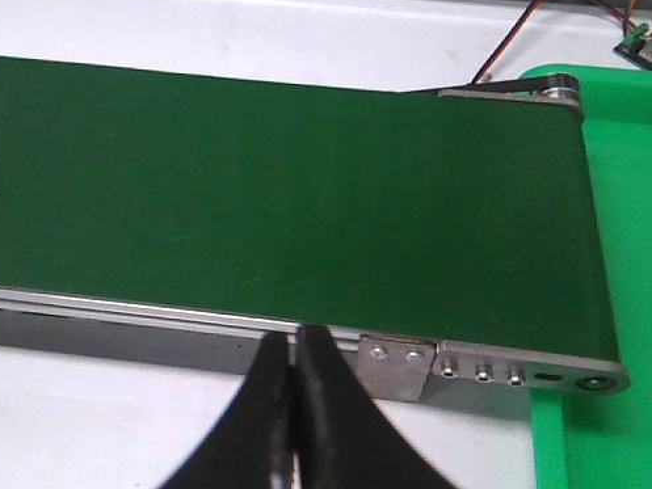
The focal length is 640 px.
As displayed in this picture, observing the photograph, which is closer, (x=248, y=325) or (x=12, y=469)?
(x=248, y=325)

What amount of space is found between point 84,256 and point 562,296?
22.2 cm

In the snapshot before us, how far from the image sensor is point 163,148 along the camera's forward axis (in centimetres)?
34.0

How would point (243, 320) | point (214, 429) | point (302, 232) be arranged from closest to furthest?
1. point (214, 429)
2. point (243, 320)
3. point (302, 232)

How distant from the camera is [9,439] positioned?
0.324 m

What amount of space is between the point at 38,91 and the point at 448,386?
0.914ft

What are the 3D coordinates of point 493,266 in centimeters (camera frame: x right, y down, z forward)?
(7.8, 1.0, 31.0)

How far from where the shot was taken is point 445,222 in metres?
0.322

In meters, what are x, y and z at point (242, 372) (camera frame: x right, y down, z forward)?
(-0.045, 0.068, 0.346)

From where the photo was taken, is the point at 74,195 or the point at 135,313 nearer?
the point at 135,313

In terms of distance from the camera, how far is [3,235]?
30.7cm

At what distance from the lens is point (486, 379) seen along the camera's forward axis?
293 millimetres

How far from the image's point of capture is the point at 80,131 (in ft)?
1.125

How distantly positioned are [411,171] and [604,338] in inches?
4.67

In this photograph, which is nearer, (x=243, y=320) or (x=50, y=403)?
(x=243, y=320)

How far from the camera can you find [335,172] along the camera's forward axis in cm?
33.7

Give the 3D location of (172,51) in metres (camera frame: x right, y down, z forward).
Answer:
(-0.117, -0.147, 0.480)

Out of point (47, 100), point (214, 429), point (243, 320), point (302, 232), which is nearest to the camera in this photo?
point (214, 429)

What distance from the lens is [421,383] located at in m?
0.319

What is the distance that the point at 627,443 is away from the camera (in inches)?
13.20

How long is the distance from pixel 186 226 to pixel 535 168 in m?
0.182

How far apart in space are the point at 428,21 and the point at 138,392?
353 millimetres

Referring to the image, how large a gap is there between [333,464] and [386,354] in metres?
0.223
